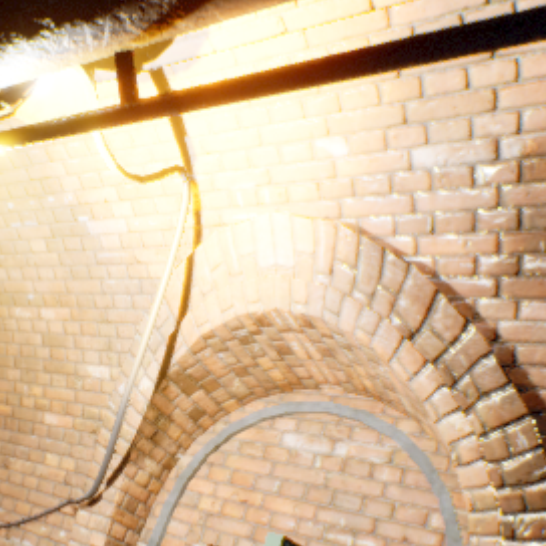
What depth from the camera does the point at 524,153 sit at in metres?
2.72

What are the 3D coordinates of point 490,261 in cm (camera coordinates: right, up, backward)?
(85, 2, -291)

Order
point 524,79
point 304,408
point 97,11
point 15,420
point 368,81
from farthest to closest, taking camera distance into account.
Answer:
1. point 15,420
2. point 304,408
3. point 368,81
4. point 524,79
5. point 97,11

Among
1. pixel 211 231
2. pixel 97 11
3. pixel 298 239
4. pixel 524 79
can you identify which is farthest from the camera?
pixel 211 231

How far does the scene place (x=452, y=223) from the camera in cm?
292

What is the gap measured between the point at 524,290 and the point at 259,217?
116 centimetres

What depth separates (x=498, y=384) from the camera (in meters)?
2.88

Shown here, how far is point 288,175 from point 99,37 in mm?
1936

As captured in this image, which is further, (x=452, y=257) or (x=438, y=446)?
(x=438, y=446)

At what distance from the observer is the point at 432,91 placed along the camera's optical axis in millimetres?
2717

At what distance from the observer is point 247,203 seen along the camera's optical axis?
3.27m

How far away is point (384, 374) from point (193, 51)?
1.72 metres

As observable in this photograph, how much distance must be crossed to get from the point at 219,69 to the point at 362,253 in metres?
1.01

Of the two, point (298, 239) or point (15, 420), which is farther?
point (15, 420)

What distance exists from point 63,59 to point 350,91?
1.68 meters

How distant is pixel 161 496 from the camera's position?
3.89m

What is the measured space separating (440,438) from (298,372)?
90 centimetres

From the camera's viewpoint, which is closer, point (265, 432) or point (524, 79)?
point (524, 79)

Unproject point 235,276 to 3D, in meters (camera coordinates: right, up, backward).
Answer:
(-0.21, -0.03, -3.36)

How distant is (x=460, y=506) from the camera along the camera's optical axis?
329 cm

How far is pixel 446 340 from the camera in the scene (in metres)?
2.96

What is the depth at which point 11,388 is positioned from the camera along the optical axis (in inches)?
173

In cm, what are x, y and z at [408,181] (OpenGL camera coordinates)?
(52, 35, -292)
